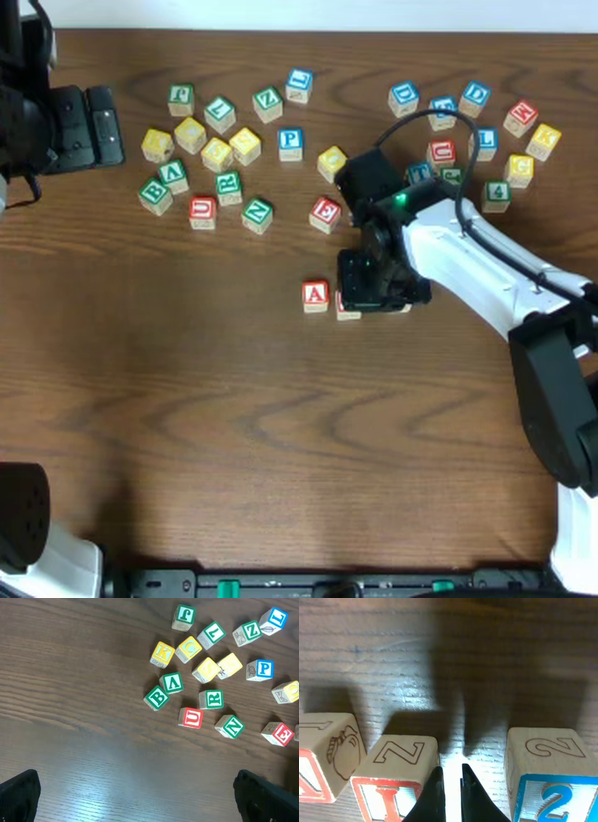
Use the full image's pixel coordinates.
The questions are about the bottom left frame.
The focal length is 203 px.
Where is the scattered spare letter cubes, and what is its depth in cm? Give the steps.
Pixel: (207, 669)
Edge pixels: (197, 680), (214, 663)
Span in pixels = √((214 - 197)² + (680 - 663)²) = 24 px
True span ≈ 3.9 cm
Depth = focal length × true span / span in pixels = 203 × 3.9 / 24 = 33.0 cm
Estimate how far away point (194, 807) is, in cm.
35.2
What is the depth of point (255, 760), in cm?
36.3
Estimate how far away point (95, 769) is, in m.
0.34
